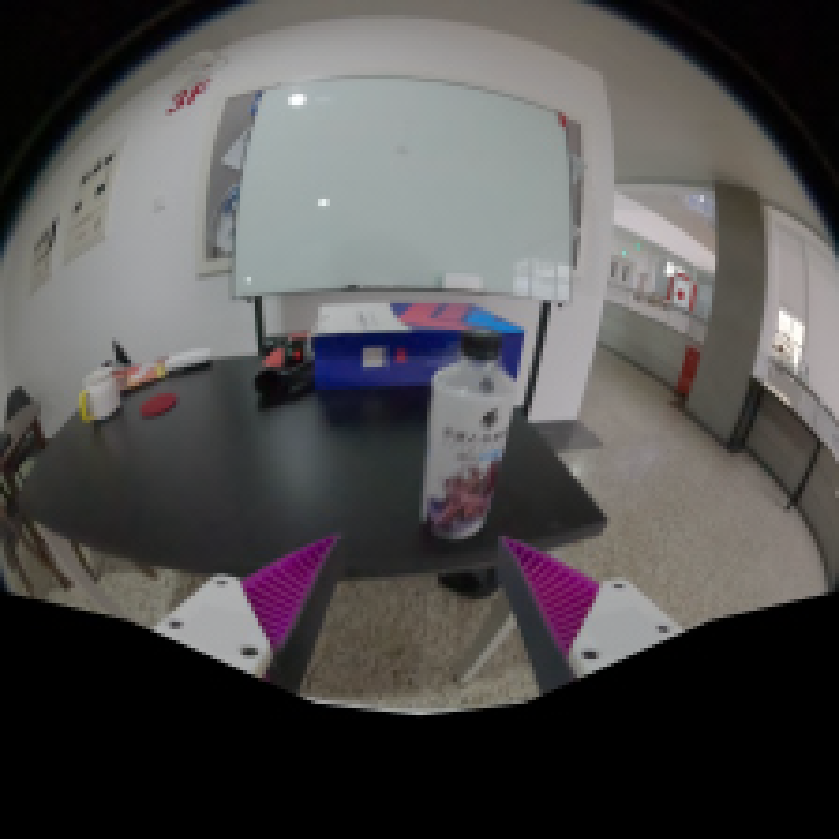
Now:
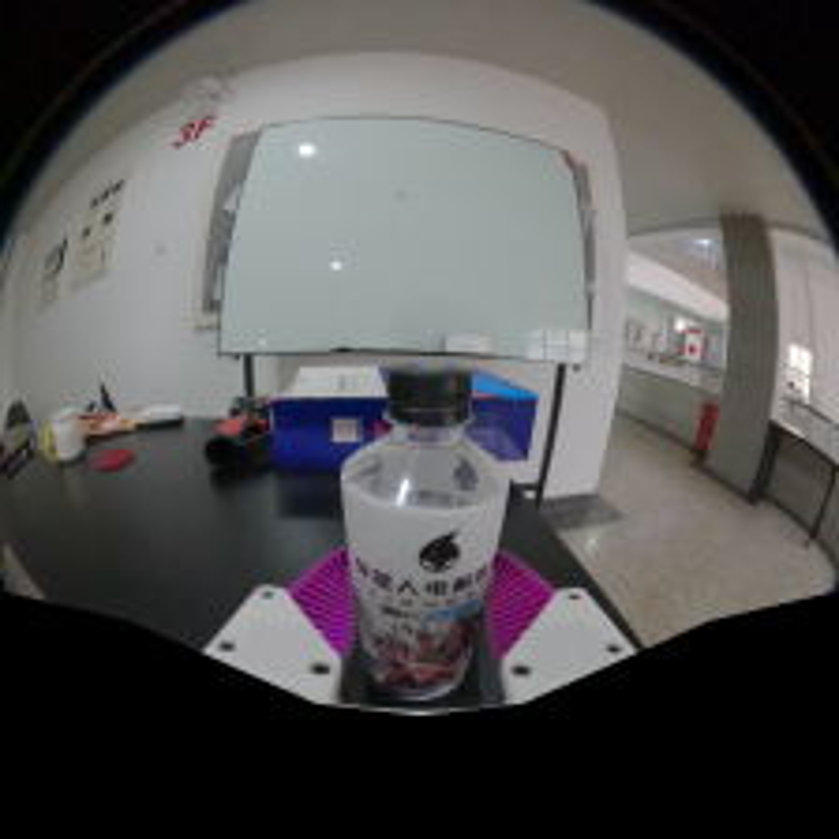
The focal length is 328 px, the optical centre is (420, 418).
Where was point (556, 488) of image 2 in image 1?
[540, 413]
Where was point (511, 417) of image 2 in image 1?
[504, 348]
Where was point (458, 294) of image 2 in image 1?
[454, 237]
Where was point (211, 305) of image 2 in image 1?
[214, 252]
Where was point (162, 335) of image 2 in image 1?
[165, 286]
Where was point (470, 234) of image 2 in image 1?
[465, 184]
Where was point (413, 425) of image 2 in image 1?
[472, 358]
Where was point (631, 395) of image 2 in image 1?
[615, 331]
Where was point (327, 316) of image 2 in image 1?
[335, 258]
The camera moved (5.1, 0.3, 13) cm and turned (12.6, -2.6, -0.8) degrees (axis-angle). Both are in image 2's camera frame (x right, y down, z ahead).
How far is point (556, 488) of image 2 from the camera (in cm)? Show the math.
In image 1: (540, 413)
Lens distortion: too large to triangulate
Depth ~ 175.9 cm
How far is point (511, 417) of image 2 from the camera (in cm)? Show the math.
In image 1: (504, 348)
Lens distortion: small
With the camera's turn undone = (504, 348) rotated by (-12.6, 2.6, 0.8) degrees = (519, 422)
Shift in x = 519 - 511 = 8 px, too small to triangulate
Depth ~ 51.1 cm
